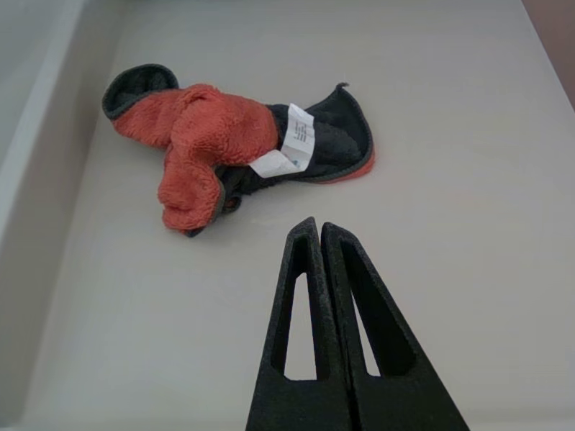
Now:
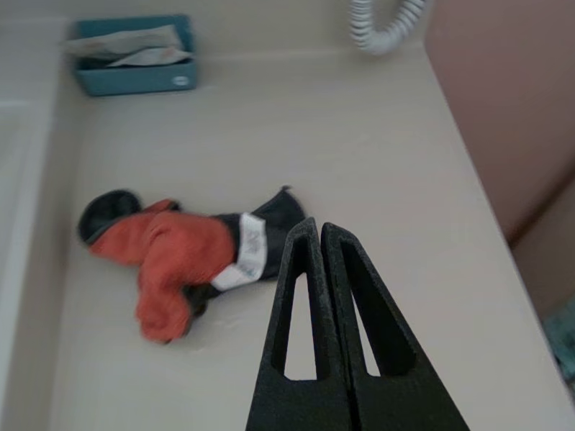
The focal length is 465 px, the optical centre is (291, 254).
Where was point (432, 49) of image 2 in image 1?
out of view
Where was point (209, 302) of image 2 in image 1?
[243, 198]
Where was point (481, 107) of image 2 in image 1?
[563, 45]
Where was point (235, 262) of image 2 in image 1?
[279, 148]
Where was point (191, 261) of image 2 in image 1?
[228, 132]
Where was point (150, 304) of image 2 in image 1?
[175, 182]
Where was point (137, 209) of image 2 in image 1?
[171, 87]
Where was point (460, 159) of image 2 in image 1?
[545, 74]
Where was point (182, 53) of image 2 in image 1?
out of view
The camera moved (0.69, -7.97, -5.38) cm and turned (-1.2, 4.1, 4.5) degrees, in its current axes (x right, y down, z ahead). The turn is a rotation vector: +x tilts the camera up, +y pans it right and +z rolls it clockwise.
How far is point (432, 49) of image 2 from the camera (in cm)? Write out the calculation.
Match in image 1: out of view, so can't triangulate
Depth ~ 49.8 cm
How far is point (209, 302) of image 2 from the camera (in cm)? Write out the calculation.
Match in image 1: (243, 198)
Lens distortion: small
With the camera's turn undone = (243, 198) rotated by (1.2, -4.1, -4.5) degrees = (204, 193)
Shift in y = 193 - 302 = -109 px
Pixels from centre = 193 - 254 = -61 px
Depth = (focal length * move down - pixels from centre * move ahead) / shift = (465 * (-7.97) - (-61) * (-5.38)) / (-109) = (-3706.05 - 328.18) / (-109) = -4034.23 / (-109) = 37.0 cm
